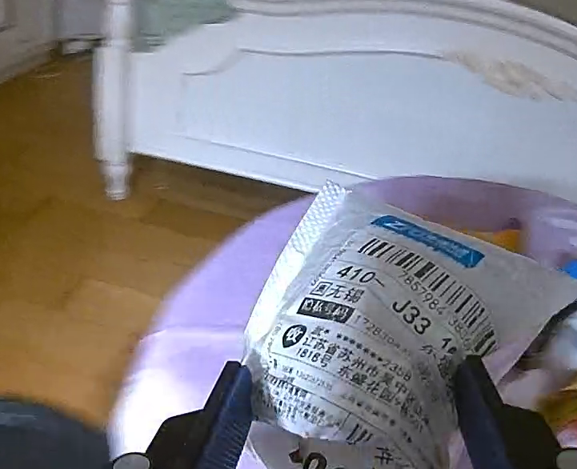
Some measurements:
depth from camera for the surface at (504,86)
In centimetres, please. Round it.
98 cm
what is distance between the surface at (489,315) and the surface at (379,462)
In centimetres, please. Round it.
5 cm
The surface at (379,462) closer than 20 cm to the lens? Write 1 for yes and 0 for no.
1
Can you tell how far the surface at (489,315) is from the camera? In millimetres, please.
114 mm
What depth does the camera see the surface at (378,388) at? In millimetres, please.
103 mm
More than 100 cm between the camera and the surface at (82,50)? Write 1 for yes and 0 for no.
1
